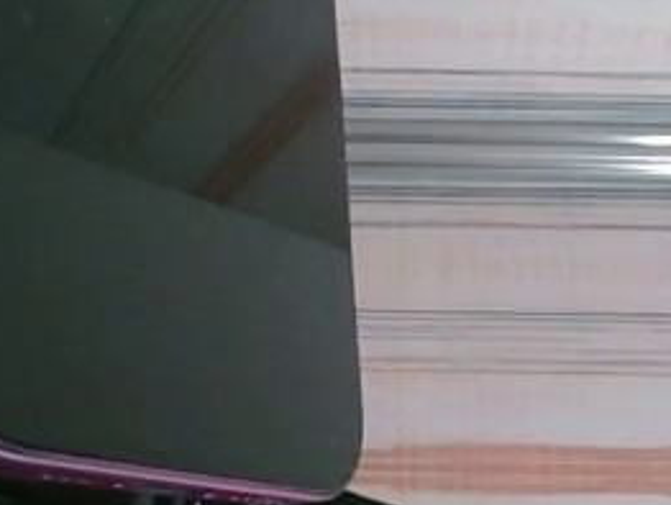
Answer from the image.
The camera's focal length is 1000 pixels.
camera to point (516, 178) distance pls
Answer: Measured from the camera, point (516, 178) is 78.4 centimetres away.
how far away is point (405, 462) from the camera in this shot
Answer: From the lens, point (405, 462) is about 68.6 centimetres away.
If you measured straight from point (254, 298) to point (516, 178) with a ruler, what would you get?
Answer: From point (254, 298) to point (516, 178) it is 68.6 centimetres.
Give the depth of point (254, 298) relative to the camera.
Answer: The distance between the lens and point (254, 298) is 11.8 centimetres.
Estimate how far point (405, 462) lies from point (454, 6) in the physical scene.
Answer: The estimated distance from point (405, 462) to point (454, 6) is 31.0 centimetres.
